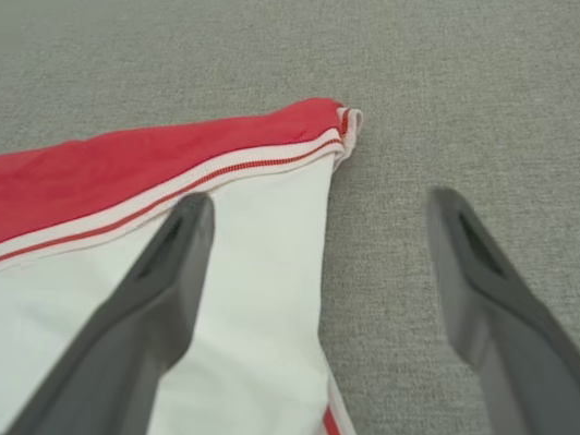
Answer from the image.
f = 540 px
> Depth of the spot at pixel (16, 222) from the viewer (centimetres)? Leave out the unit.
22
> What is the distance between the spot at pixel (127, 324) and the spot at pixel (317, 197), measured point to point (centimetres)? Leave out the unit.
12
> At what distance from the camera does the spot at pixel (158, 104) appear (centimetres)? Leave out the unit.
27
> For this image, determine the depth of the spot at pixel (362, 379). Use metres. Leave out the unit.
0.17
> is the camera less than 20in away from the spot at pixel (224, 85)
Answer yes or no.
yes
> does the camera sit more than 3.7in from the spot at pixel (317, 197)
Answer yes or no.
yes
